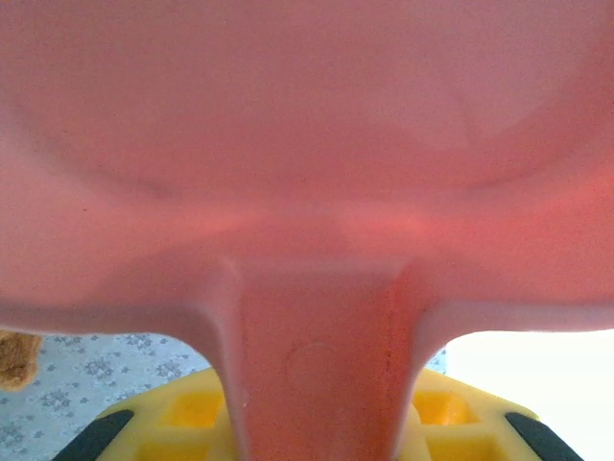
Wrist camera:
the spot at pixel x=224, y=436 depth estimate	2 inches
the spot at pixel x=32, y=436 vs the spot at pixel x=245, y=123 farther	the spot at pixel x=32, y=436
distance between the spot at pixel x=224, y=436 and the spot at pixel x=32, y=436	33 inches
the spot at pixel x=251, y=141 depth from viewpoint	3 inches
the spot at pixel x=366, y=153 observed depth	3 inches
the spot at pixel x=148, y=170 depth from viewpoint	3 inches
